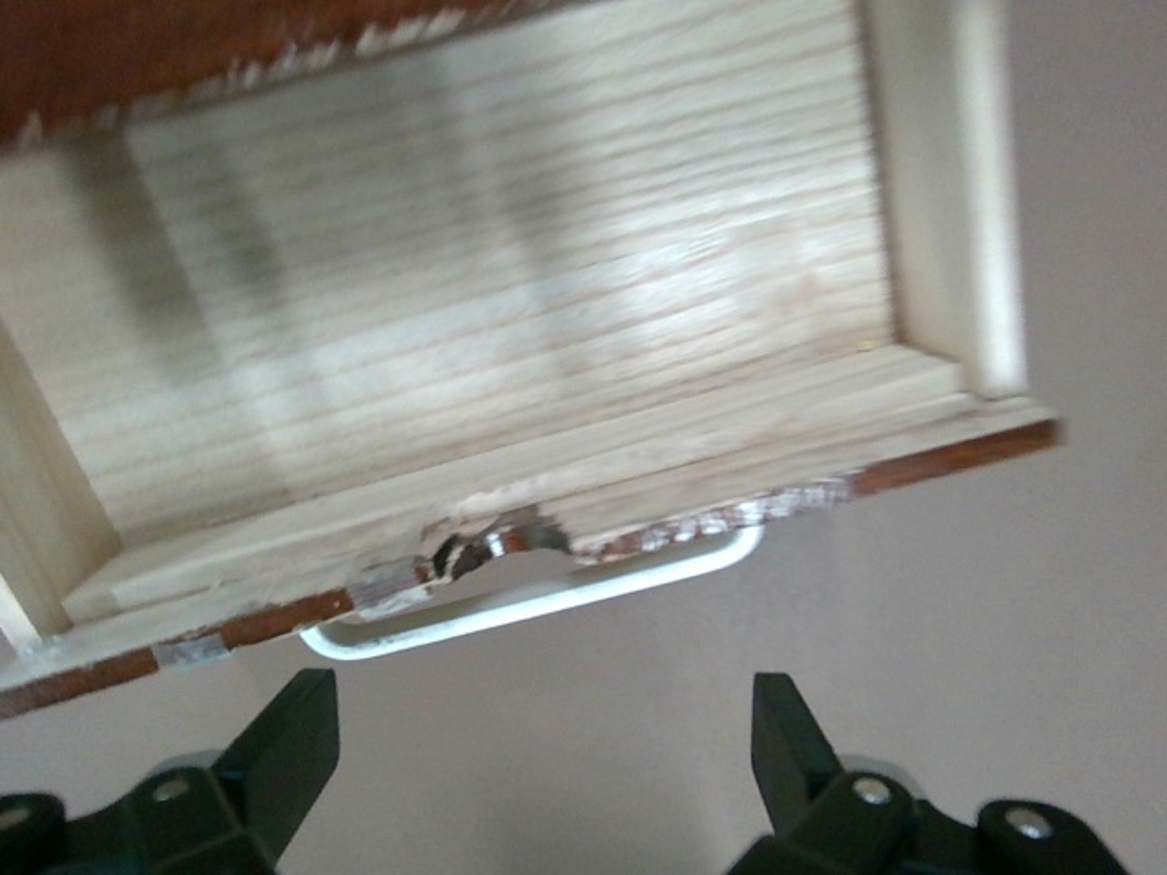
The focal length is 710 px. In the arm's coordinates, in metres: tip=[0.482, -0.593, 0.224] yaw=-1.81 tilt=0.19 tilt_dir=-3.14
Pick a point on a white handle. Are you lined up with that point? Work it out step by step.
White handle: pixel (547, 593)
Where the gripper would land: (548, 538)
Gap right in the image ≈ 0.000 m
Gap up in the image ≈ -0.012 m
Image right, in the arm's axes = (cos(yaw), sin(yaw)) = (cos(-1.81), sin(-1.81)) = (-0.237, -0.972)
Image up, in the arm's axes = (-sin(yaw), cos(yaw)) = (0.972, -0.237)
Move = gap right · image right + gap up · image up = 0.000 · (-0.237, -0.972) + (-0.012) · (0.972, -0.237) = (-0.012, 0.003) m
Goal = tip + move = (0.482, -0.593) + (-0.012, 0.003) = (0.470, -0.590) m
Distance to move = √((-0.012)² + 0.003²) = 0.012 m
Lined up (within 0.02 m)? 0.012 < 0.02, so yes
